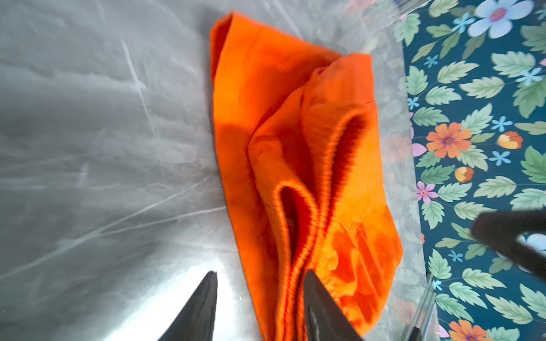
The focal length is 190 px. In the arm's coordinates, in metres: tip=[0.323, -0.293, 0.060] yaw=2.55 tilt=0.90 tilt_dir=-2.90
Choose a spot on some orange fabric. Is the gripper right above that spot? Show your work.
Orange fabric: pixel (296, 130)
Where the gripper would land: (213, 260)
Error right in the image ≈ 0.051 m
Error up in the image ≈ 0.089 m
Image right, in the arm's axes = (cos(yaw), sin(yaw)) = (cos(2.55), sin(2.55)) = (-0.830, 0.558)
Image up, in the arm's axes = (-sin(yaw), cos(yaw)) = (-0.558, -0.830)
Move = error right × image right + error up × image up = 0.051 × (-0.830, 0.558) + 0.089 × (-0.558, -0.830) = (-0.092, -0.045) m
Goal = tip + move = (0.323, -0.293) + (-0.092, -0.045) = (0.231, -0.338) m
Distance to move = √((-0.092)² + (-0.045)²) = 0.102 m
Lined up (within 0.02 m)? 0.102 ≥ 0.02, so no
